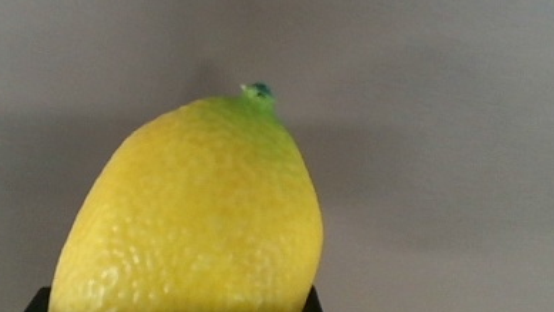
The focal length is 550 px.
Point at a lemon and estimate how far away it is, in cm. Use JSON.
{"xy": [185, 272], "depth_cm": 11.6}
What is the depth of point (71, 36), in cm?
22.7
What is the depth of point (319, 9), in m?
0.203
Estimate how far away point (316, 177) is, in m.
0.229
